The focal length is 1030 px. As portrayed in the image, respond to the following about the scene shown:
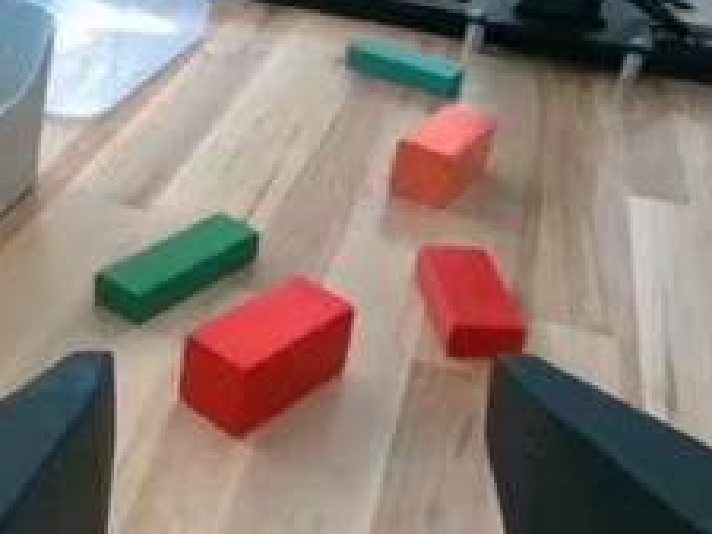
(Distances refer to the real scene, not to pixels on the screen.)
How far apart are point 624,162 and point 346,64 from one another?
18.7cm

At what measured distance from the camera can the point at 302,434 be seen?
1.152ft

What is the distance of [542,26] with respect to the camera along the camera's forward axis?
0.724 metres

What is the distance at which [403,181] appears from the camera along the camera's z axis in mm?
518

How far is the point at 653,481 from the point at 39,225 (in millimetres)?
399

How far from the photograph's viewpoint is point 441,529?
12.78 inches

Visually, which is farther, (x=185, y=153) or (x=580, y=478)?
(x=185, y=153)

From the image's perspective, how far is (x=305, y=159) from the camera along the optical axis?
0.541 meters

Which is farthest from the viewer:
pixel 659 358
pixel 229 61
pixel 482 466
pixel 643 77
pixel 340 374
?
pixel 643 77

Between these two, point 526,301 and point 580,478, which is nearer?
point 580,478

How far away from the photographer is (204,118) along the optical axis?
565 millimetres

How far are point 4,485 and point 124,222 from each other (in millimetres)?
396

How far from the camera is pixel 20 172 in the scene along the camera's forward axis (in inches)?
17.66

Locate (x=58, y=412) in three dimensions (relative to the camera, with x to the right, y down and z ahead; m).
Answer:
(-0.025, 0.012, 0.085)

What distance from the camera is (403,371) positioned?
393 millimetres

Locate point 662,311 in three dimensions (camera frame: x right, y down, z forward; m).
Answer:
(0.131, 0.019, 0.466)

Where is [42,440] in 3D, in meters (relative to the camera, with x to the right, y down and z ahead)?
(-0.025, 0.014, 0.080)

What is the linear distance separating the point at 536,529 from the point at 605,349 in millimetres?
343

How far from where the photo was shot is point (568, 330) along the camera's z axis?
0.441 m

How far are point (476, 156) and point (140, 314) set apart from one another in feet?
0.716

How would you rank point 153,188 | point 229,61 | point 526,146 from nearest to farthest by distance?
point 153,188 → point 526,146 → point 229,61
